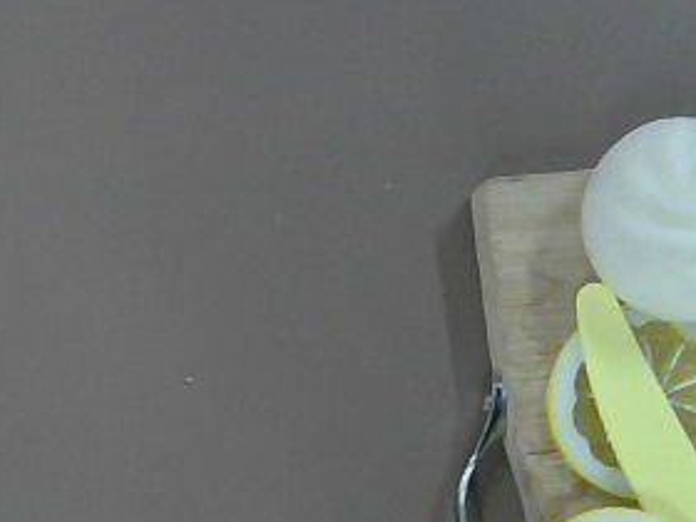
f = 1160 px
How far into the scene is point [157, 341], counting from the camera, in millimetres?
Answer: About 359 mm
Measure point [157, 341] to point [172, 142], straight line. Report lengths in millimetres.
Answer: About 65 mm
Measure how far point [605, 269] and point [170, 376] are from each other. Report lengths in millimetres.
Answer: About 134 mm
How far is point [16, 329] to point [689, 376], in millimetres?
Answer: About 205 mm
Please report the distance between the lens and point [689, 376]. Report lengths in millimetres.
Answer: About 363 mm
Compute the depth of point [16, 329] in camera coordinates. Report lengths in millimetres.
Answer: About 352 mm
